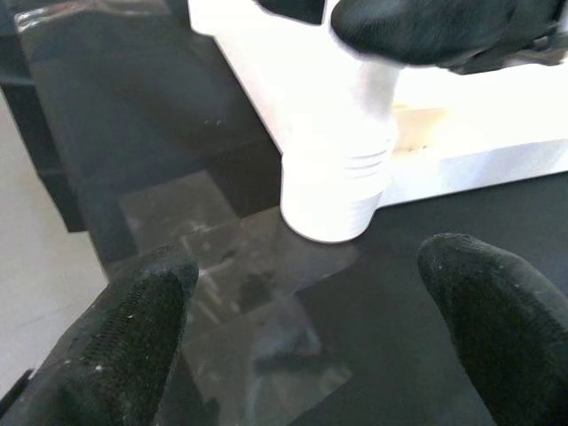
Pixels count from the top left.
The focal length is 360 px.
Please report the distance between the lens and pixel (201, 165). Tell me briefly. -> The camera is separated from pixel (201, 165) by 262 mm.
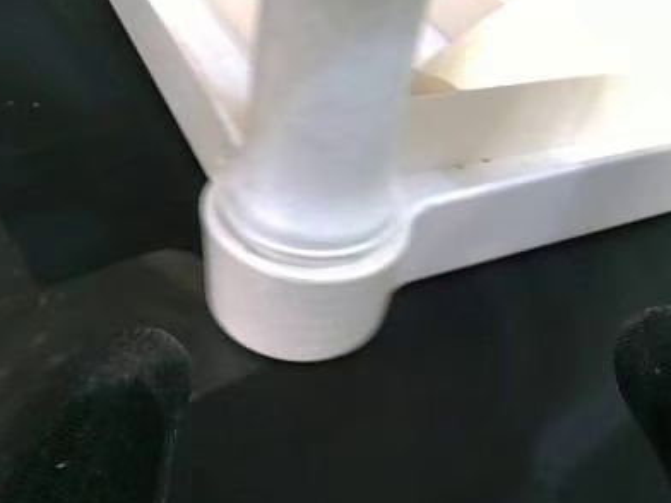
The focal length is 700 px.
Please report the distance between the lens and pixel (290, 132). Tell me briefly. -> The camera is separated from pixel (290, 132) by 160 mm.
